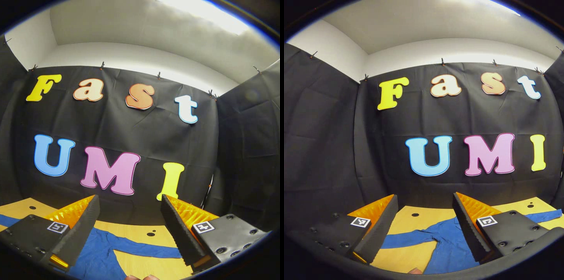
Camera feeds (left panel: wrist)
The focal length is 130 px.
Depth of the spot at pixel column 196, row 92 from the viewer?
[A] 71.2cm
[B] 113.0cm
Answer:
B
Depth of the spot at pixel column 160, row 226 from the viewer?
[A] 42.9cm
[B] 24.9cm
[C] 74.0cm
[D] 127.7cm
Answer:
C
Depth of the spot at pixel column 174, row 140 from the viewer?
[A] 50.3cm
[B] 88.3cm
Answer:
B
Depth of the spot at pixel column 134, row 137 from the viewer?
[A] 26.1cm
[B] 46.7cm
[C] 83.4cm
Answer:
C
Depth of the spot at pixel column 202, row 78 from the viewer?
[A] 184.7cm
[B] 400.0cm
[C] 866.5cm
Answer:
A
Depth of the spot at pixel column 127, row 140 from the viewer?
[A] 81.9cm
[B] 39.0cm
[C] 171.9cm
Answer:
A
